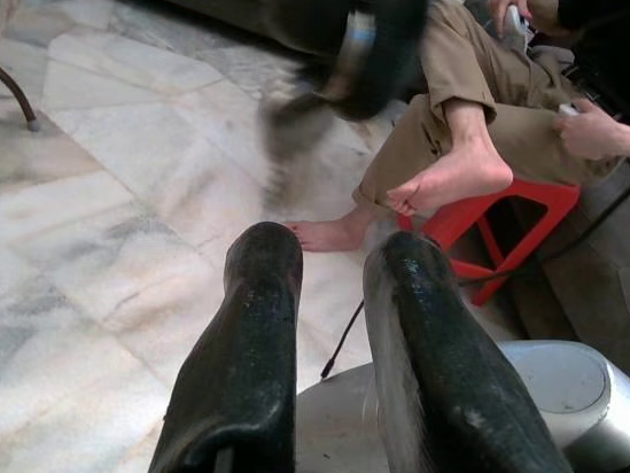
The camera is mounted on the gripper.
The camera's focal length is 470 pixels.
Prompt: what depth is the surface at (592, 311) at
Response: About 99.6 centimetres.

Prompt: how far the surface at (350, 235) from the surface at (88, 349)
Response: That's roughly 68.3 centimetres.

Prompt: Work out which of the surface at (482, 48) and the surface at (374, 273) is closer to the camera.
Response: That would be the surface at (374, 273).

Prompt: Verify: the surface at (88, 349) has smaller depth from the camera than the surface at (350, 235). Yes or no?
Response: Yes.

Prompt: need distance the surface at (131, 137) to the surface at (482, 48)
Response: 87.1 centimetres or so.

Prompt: Please determine how far apart the surface at (457, 222) and the surface at (374, 273) are.
Response: Around 102.6 centimetres, point to point.

Prompt: How far does the camera sit from the surface at (457, 222)?
Response: Roughly 106.8 centimetres.

